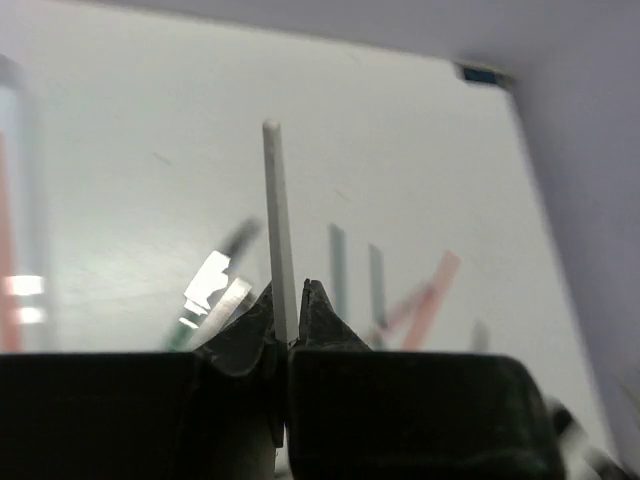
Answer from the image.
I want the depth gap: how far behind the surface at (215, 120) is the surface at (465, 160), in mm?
172 millimeters
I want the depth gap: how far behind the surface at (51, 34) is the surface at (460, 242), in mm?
187 millimeters
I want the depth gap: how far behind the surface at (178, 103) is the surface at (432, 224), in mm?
127 millimeters
